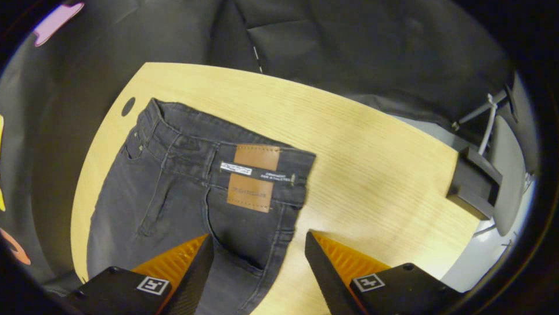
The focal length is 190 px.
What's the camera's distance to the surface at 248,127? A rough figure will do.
approx. 18 centimeters
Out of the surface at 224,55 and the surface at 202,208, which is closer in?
the surface at 202,208
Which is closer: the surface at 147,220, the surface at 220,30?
the surface at 147,220
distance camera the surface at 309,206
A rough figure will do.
approx. 15 centimeters
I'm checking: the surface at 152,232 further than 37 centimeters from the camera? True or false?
false
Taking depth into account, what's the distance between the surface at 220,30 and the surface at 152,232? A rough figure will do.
approx. 68 centimeters
